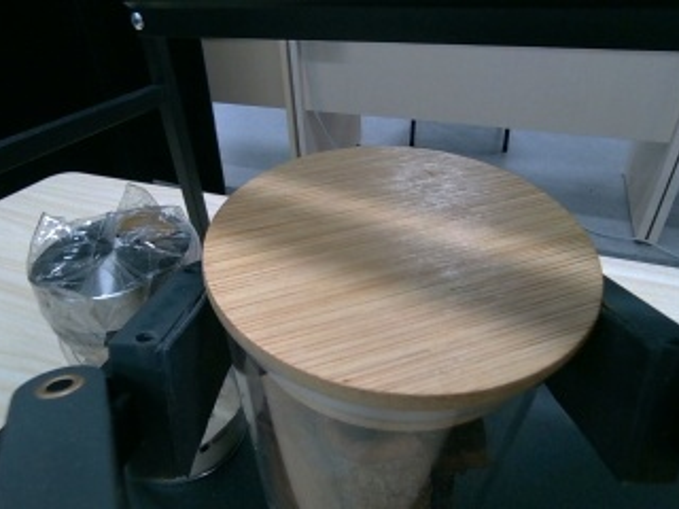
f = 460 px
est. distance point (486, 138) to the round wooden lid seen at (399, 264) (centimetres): 228.1
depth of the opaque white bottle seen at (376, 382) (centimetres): not visible
